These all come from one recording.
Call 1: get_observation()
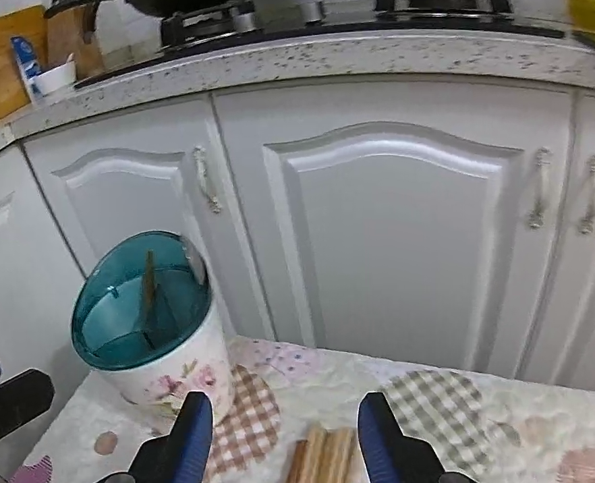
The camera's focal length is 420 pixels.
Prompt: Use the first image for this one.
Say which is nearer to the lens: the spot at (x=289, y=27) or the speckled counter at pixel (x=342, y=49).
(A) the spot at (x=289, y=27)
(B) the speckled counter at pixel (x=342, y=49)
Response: B

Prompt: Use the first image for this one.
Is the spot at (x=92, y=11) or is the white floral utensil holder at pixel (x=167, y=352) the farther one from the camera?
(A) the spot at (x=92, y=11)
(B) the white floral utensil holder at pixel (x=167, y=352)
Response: A

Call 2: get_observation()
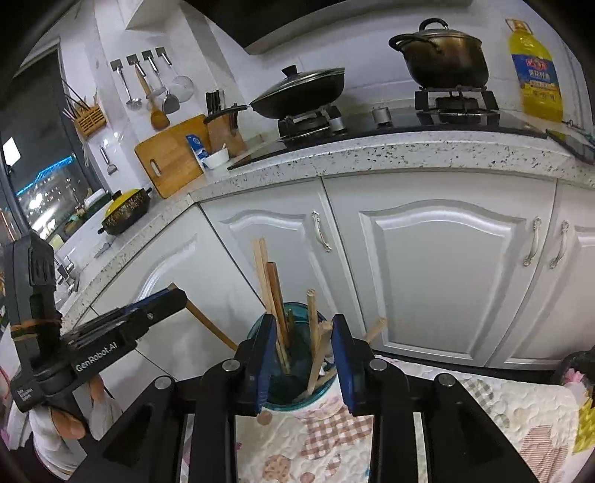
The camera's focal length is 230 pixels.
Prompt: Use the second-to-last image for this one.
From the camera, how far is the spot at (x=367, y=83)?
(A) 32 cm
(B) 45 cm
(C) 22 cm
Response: B

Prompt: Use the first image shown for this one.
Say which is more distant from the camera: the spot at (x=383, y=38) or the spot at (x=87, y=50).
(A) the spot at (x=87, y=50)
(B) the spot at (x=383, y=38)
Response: A

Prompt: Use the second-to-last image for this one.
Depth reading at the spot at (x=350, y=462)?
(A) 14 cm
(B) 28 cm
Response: B

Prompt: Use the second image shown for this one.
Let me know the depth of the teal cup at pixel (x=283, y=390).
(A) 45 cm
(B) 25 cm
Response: B

